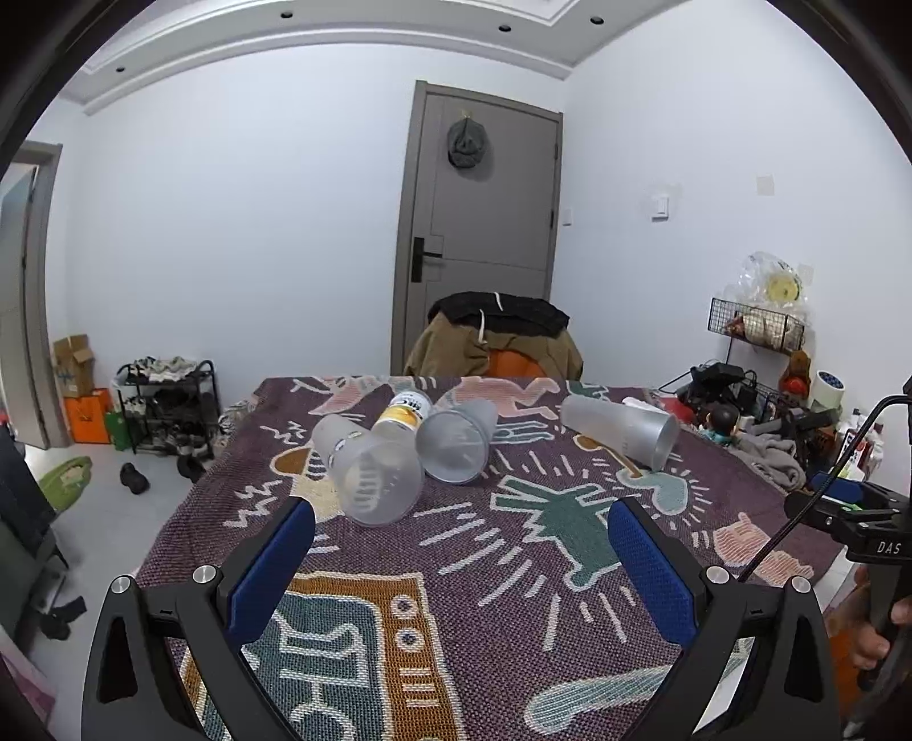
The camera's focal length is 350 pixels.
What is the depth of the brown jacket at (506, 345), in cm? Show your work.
True size ≈ 57.1 cm
Edge pixels: (415, 344), (576, 347)
Size in the image = √((576 − 415)² + (347 − 344)²) = 161 px
Distance from the camera = focal length × true size ÷ size in the image = 350 × 57.1 ÷ 161 = 124.1 cm
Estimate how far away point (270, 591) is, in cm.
7.2
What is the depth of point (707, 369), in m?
0.62
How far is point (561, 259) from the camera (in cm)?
181.2
